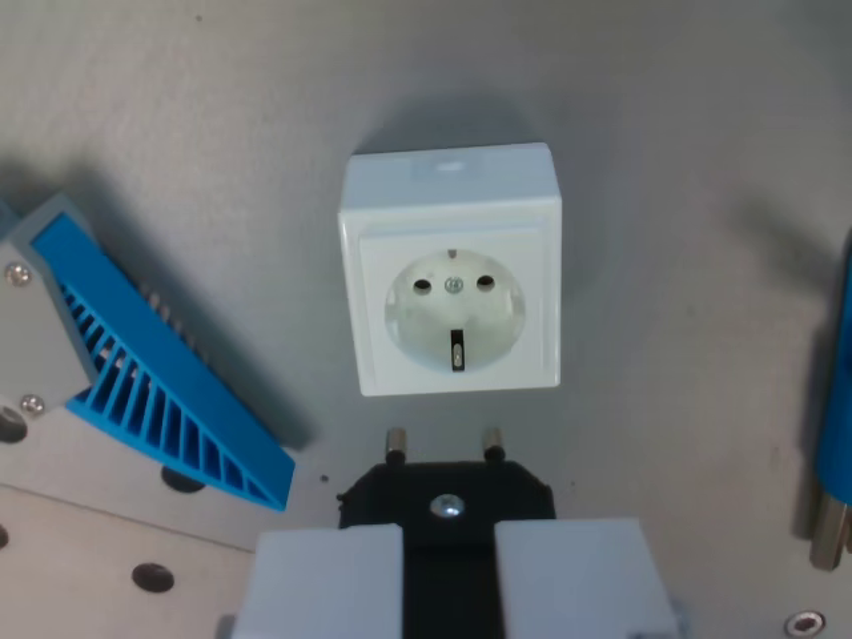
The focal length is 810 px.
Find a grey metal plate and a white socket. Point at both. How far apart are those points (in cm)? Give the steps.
Grey metal plate: pixel (200, 125), depth: about 25.5 cm
White socket: pixel (450, 233), depth: about 21.7 cm
Gap across the image: about 8.5 cm
Depth gap = 25.5 - 21.7 = 3.8 cm
Total distance = sqrt(gap across the image^2 + depth gap^2) = sqrt(8.5^2 + 3.8^2) = 9.3 cm
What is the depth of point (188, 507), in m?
0.329
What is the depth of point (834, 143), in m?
0.252
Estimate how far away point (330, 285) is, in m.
0.280
